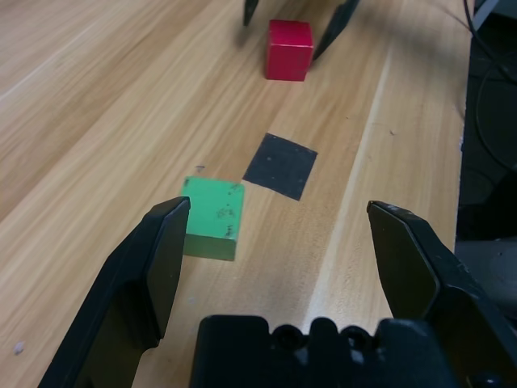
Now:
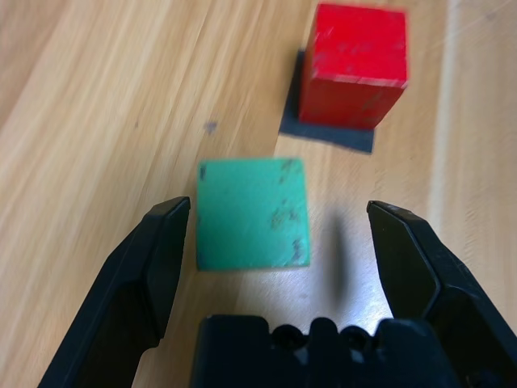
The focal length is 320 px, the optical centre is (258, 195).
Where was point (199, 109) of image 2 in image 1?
[195, 156]
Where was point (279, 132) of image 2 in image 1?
[243, 178]
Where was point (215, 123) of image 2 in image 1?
[203, 166]
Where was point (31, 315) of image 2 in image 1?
[58, 259]
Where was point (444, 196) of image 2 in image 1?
[341, 233]
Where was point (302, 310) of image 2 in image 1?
[233, 286]
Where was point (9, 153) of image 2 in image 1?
[71, 162]
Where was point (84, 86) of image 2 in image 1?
[127, 131]
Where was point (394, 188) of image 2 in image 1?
[309, 223]
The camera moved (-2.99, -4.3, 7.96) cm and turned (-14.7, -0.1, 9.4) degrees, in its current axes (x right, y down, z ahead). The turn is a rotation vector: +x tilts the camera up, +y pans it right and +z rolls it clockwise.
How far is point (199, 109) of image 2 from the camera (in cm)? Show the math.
In image 1: (195, 156)
Lens distortion: small
Without the rotation = (195, 156) rotated by (14.7, 0.1, -9.4) degrees = (179, 80)
Shift in y = 80 - 109 = -29 px
Pixels from centre = 80 - 195 = -115 px
Depth = (focal length * move down - pixels from centre * move ahead) / shift = (320 * (-4.3) - (-115) * 7.96) / (-29) = (-1376 - (-915.4)) / (-29) = -460.6 / (-29) = 15.9 cm
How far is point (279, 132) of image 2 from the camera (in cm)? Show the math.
In image 1: (243, 178)
Lens distortion: small
Without the rotation = (243, 178) rotated by (14.7, 0.1, -9.4) degrees = (233, 96)
Shift in x = 233 - 279 = -46 px
Pixels from centre = 233 - 258 = -25 px
Depth = (focal length * move right - pixels from centre * move ahead) / shift = (320 * (-2.99) - (-25) * 7.96) / (-46) = (-956.8 - (-199)) / (-46) = -757.8 / (-46) = 16.5 cm
